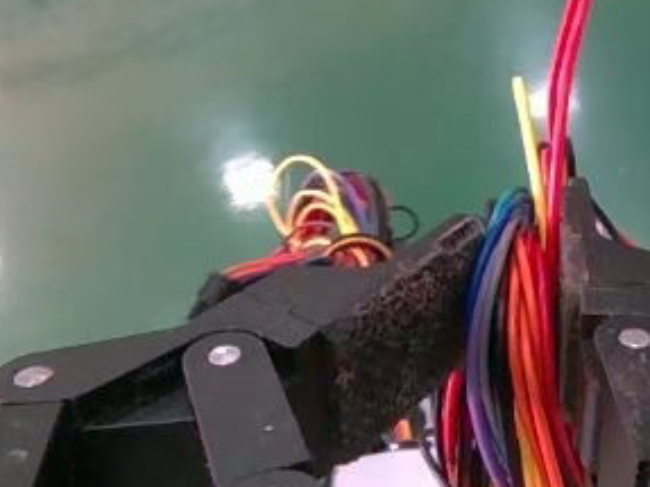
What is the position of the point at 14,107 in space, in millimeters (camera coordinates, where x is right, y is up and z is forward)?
(-931, 419, 3155)

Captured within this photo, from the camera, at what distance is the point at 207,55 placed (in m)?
3.016

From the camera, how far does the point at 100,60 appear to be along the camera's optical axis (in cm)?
323.1

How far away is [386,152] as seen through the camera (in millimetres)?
2351

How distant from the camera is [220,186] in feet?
8.060

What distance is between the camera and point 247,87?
9.178 feet

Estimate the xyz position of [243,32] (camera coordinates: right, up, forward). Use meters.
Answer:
(-0.238, 0.644, 3.048)

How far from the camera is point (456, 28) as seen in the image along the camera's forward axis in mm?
2665

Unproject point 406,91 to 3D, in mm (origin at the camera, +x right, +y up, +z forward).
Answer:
(213, 387, 2504)

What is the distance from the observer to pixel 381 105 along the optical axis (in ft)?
8.191

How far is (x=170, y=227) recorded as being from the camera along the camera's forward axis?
7.827 ft

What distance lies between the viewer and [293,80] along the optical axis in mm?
2748
